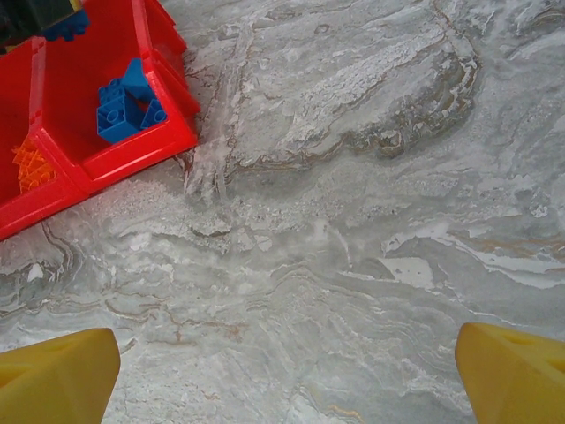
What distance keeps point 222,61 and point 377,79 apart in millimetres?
164

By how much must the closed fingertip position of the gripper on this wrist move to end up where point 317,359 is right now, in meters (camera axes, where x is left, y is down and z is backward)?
(-0.022, 0.065, -0.141)

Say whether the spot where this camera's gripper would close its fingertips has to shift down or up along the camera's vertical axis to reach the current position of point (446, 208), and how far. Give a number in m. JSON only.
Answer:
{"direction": "up", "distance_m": 0.038}

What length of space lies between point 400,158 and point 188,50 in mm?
265

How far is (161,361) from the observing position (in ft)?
0.896

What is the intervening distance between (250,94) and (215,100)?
0.038 m

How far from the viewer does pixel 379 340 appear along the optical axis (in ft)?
0.737

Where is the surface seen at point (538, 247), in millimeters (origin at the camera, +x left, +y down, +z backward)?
(-156, 22, -210)

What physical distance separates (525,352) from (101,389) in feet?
0.326

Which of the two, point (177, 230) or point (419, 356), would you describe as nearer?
point (419, 356)

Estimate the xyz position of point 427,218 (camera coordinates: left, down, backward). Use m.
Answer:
(-0.099, 0.004, -0.237)

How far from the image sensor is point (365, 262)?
24.3 cm

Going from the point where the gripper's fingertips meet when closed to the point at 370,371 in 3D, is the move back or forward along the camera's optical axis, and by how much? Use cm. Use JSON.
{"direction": "forward", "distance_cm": 12.7}

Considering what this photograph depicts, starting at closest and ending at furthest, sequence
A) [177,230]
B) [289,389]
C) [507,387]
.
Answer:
[507,387], [289,389], [177,230]

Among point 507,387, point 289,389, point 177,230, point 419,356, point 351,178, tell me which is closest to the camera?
point 507,387

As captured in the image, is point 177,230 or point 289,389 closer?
point 289,389

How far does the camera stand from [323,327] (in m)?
0.239

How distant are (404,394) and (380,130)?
0.186 metres

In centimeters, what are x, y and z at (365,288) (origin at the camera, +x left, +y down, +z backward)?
(-5.7, 5.2, -23.7)

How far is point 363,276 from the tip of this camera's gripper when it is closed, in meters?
0.157

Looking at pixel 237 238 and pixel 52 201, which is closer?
pixel 237 238

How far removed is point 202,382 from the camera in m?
0.257

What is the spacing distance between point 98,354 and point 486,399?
0.095m

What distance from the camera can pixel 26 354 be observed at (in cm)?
7.5

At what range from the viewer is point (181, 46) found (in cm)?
35.5

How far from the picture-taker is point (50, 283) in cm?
34.1

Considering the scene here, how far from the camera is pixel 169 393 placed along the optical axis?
0.263 m
